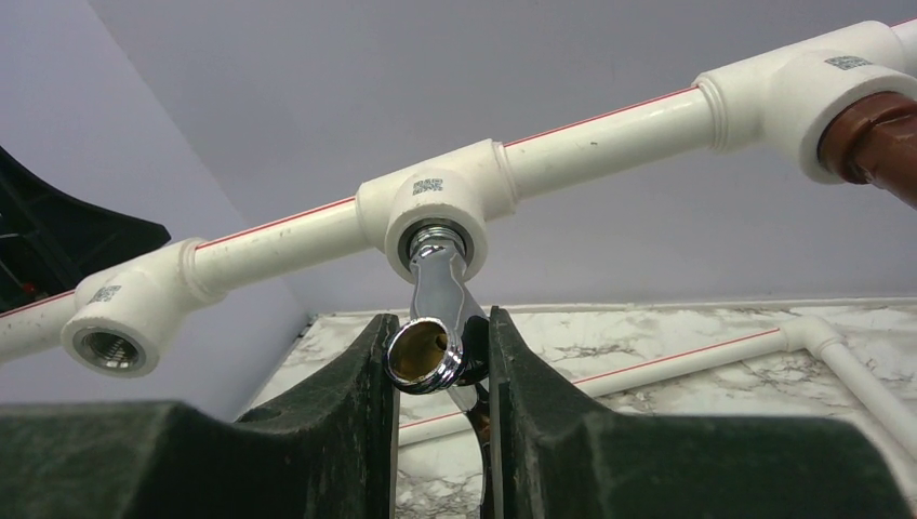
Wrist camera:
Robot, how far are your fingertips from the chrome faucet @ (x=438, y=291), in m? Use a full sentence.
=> The straight-line distance between the gripper tips and the chrome faucet @ (x=438, y=291) is 0.017 meters.
